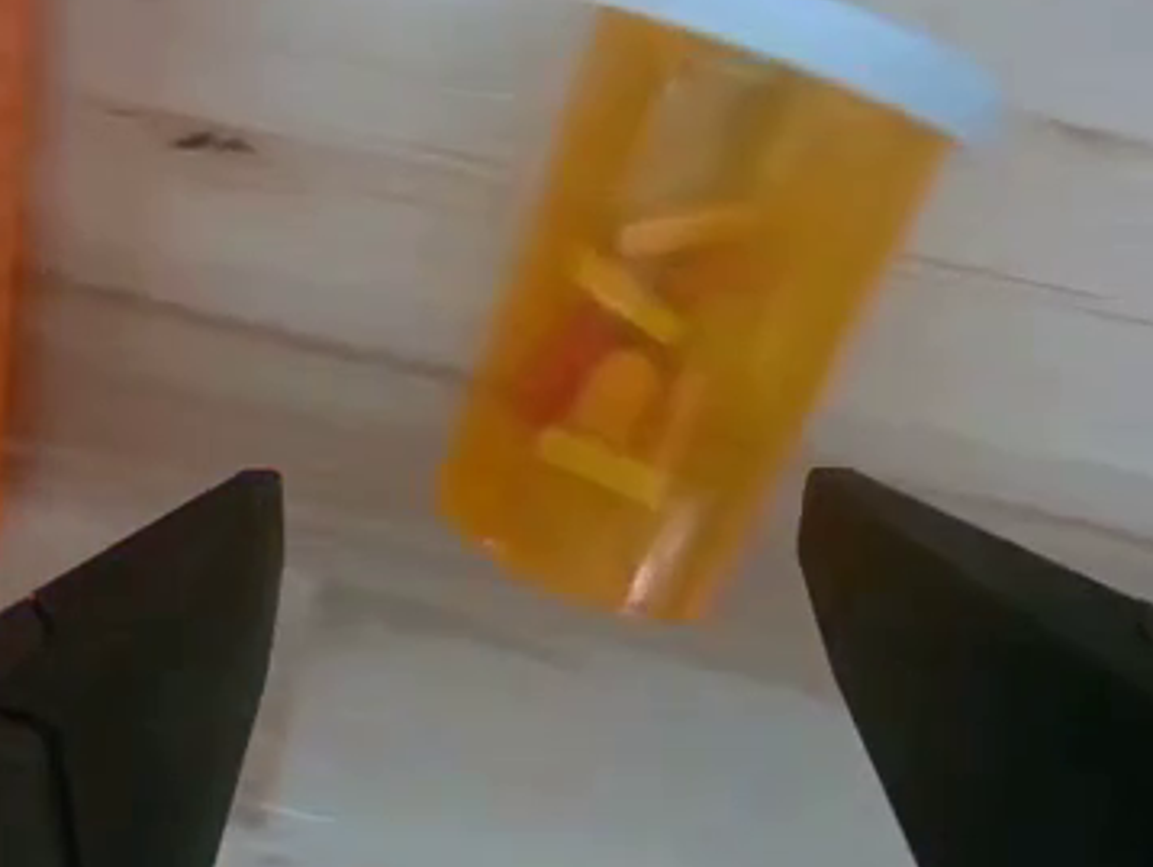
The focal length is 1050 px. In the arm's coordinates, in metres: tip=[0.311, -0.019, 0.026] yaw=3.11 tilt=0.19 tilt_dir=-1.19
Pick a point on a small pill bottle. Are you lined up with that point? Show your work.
Small pill bottle: at (716, 291)
Where the gripper would land: (540, 431)
Error right in the image ~ 0.021 m
Error up in the image ~ 0.019 m
Image right, in the arm's axes = (cos(yaw), sin(yaw)) = (cos(3.11), sin(3.11)) = (-1.000, 0.032)
Image up, in the arm's axes = (-sin(yaw), cos(yaw)) = (-0.032, -1.000)
Move = error right * image right + error up * image up = 0.021 * (-1.000, 0.032) + 0.019 * (-0.032, -1.000) = (-0.022, -0.018) m
New position = tip + move = (0.311, -0.019) + (-0.022, -0.018) = (0.289, -0.037) m
Length of the move = sqrt((-0.022)**2 + (-0.018)**2) = 0.028 m
Lined up (within 0.02 m)? 0.028 >= 0.02, so no
